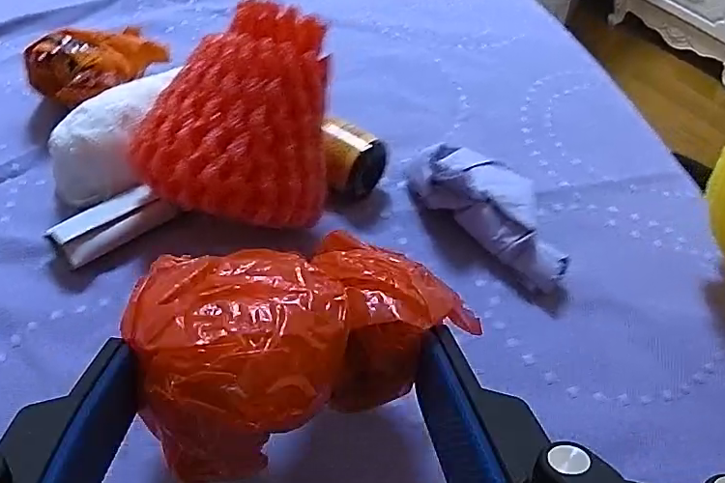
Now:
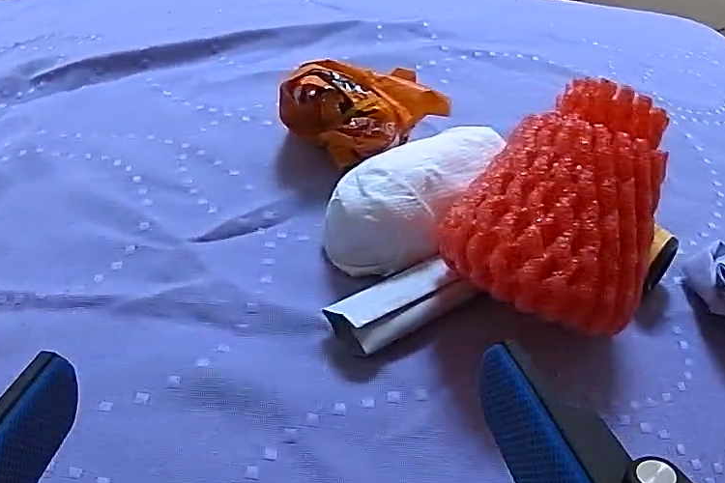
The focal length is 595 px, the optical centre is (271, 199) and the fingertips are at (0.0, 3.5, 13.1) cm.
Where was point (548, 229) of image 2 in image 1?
[197, 131]
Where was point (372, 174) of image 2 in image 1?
[78, 113]
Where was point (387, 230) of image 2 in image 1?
[88, 159]
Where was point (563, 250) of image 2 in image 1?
[211, 147]
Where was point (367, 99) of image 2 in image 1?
[90, 54]
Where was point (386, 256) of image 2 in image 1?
[97, 184]
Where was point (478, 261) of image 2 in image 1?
[148, 169]
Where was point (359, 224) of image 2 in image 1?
[68, 158]
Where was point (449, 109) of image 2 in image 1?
[168, 56]
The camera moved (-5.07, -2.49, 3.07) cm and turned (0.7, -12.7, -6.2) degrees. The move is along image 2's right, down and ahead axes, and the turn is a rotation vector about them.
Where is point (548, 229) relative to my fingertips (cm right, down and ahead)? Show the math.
In image 1: (197, 131)
Lens distortion: too large to triangulate
Depth by eye ≈ 13.8 cm
Right of the camera ≈ 6.9 cm
Down from the camera ≈ 0.8 cm
From the fingertips = (right, down, depth) - fingertips = (6.9, 0.8, 13.8) - (0.0, 3.5, 13.1) = (6.9, -2.7, 0.7) cm
Would closing now pinch that exact spot? no
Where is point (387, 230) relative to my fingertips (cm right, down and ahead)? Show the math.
In image 1: (88, 159)
Lens distortion: small
Corrected for the turn = (88, 159) rotated by (-0.7, 12.7, 6.2) degrees = (230, 156)
Shift in x = 230 - 387 = -157 px
Pixels from centre = 230 - 271 = -41 px
Depth = (focal length · move right - pixels from centre · move ahead) / shift = (595 · (-5.07) - (-41) · 3.07) / (-157) = (-3016.65 - (-125.87)) / (-157) = -2890.78 / (-157) = 18.4 cm
Right of the camera = (x - centre x) · depth / focal length = (387 - 271) · 18.4 / 595 = 3.6 cm
Down from the camera = (y - centre y) · depth / focal length = (230 - 199) · 18.4 / 595 = 1.0 cm
From the fingertips = (right, down, depth) - fingertips = (3.6, 1.0, 18.4) - (0.0, 3.5, 13.1) = (3.6, -2.5, 5.3) cm
Would closing now pinch that exact spot? no
